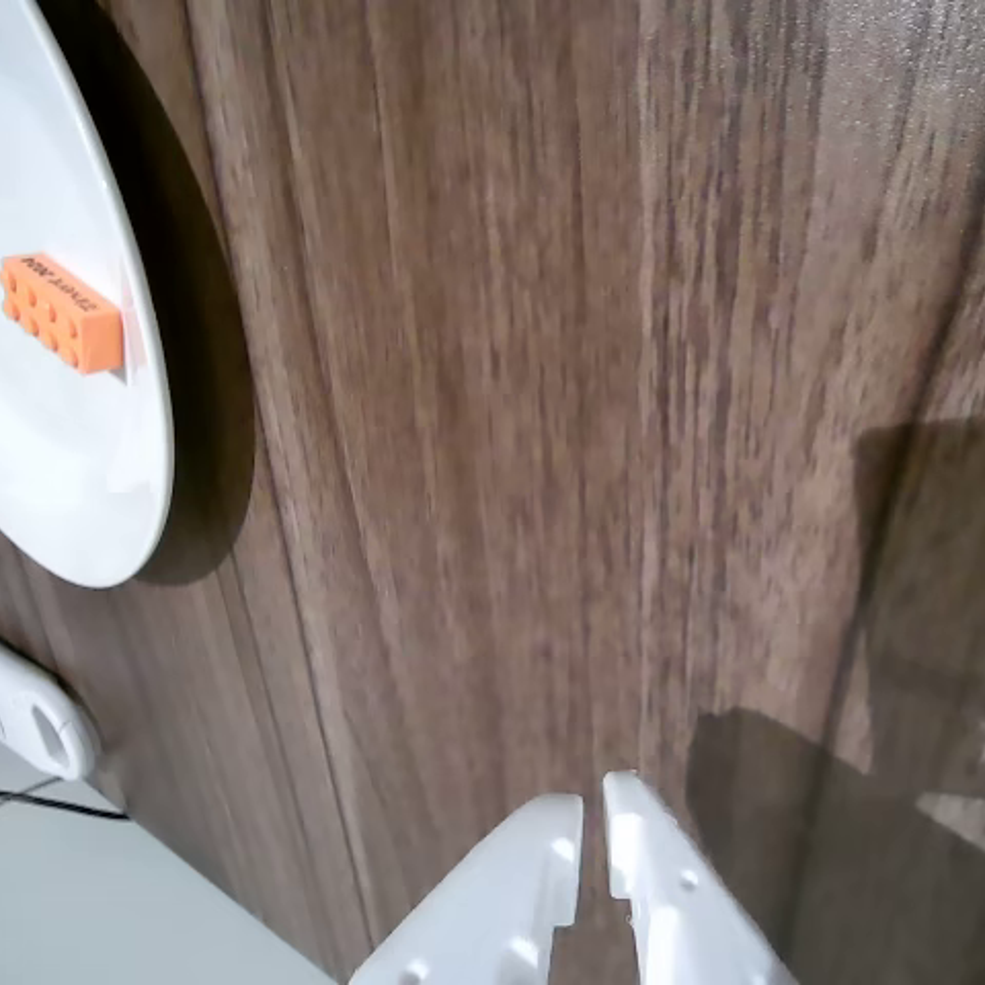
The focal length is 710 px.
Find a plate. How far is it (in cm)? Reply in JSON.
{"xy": [62, 452], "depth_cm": 25.1}
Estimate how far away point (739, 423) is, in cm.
11.1
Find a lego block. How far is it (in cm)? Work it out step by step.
Pixel: (58, 308)
Edges: (2, 265), (121, 359)
Size in the image = sqrt((121 - 2)^2 + (359 - 265)^2) = 152 px
Physical size: about 4.0 cm
Distance = focal length * physical size / size in the image = 710 * 4.0 / 152 = 18.7 cm
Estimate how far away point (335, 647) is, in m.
0.20
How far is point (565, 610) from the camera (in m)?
0.15
